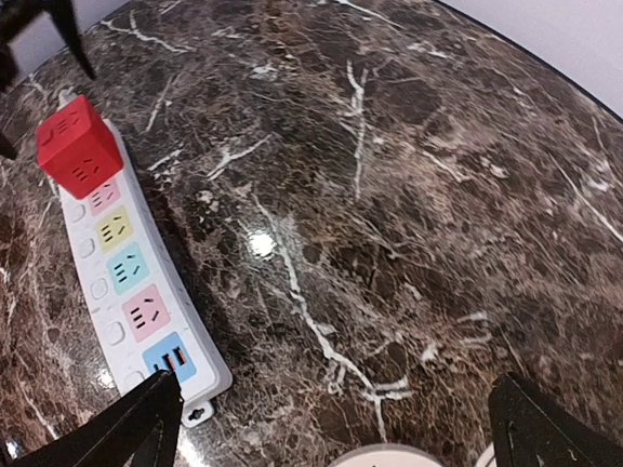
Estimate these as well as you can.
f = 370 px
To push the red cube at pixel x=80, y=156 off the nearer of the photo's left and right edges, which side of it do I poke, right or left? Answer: right
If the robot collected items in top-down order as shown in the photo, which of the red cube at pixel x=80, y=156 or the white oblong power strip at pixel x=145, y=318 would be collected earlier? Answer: the red cube
